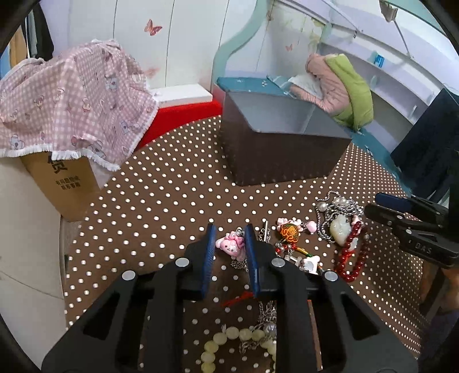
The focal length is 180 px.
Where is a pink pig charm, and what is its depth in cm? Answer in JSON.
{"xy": [231, 244], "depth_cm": 13.0}
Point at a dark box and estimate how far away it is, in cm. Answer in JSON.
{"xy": [274, 139], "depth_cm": 14.3}
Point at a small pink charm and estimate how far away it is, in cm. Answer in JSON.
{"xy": [311, 225], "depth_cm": 15.3}
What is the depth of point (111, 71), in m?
0.577
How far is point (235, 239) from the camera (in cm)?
13.5
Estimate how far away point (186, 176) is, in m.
0.181
